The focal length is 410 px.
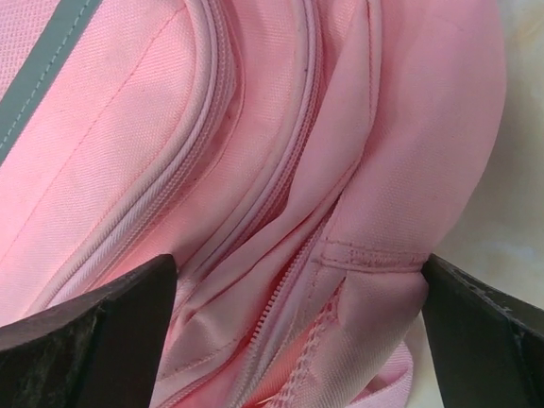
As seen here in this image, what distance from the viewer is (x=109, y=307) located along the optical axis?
0.328 ft

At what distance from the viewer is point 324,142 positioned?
0.123 m

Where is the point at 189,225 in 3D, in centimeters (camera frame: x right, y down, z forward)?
(-2.8, 0.7, 14.1)

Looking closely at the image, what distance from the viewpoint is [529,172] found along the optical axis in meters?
0.148

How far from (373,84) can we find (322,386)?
0.092 meters

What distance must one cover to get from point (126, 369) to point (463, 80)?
127 mm

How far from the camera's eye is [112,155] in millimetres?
147

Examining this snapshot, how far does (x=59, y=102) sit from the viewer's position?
15.7cm

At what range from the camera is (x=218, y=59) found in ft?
0.429

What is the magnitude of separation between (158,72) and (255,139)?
4.0 cm

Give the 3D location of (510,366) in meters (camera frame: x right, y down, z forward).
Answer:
(0.049, 0.034, 0.080)

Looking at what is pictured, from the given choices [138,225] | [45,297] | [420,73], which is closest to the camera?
[420,73]

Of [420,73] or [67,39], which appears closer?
[420,73]

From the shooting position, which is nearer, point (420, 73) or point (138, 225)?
point (420, 73)

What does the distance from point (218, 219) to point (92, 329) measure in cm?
5.4

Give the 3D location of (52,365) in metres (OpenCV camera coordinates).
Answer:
(-0.040, 0.030, 0.079)

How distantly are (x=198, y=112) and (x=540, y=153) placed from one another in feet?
0.411

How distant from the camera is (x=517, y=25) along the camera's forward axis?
14.4 centimetres

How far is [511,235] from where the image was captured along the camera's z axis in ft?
0.505

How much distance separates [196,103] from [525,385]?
0.375ft

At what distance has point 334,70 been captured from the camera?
127mm

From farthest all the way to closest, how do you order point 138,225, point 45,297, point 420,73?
point 45,297
point 138,225
point 420,73

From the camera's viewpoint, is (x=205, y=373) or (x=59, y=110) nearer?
(x=205, y=373)
